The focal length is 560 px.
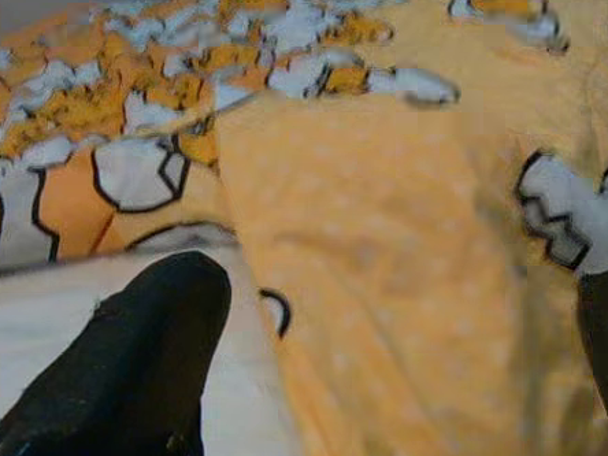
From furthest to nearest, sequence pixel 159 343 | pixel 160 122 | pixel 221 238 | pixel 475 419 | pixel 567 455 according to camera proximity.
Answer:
pixel 160 122 > pixel 221 238 > pixel 567 455 > pixel 475 419 > pixel 159 343

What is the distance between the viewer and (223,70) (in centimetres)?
77.1

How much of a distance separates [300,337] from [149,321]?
0.27 metres

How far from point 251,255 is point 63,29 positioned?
100.5 cm

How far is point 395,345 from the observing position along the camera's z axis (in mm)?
335

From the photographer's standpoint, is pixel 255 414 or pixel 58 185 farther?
pixel 58 185

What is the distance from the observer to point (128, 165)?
501mm

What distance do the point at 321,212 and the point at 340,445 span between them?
152 mm

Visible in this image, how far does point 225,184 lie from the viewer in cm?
42.7

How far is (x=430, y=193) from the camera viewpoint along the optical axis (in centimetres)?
36.7

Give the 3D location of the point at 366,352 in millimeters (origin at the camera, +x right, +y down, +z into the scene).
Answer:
(38, 75, 332)

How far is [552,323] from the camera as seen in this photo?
37.3cm

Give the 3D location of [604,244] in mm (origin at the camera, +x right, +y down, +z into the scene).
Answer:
(223, 12, 396)

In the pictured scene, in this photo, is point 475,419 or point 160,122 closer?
point 475,419

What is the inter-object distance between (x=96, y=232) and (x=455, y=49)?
46.0 cm

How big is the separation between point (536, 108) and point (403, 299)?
30.5cm

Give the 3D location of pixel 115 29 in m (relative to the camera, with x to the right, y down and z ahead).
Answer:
(-0.334, -0.355, 1.044)

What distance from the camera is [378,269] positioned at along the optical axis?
0.36 metres

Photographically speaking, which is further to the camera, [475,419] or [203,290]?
[475,419]

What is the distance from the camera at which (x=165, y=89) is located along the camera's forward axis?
2.436 feet

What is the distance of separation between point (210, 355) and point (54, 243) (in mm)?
445

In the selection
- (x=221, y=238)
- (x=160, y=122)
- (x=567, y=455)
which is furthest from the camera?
(x=160, y=122)

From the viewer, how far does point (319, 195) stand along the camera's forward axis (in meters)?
0.39
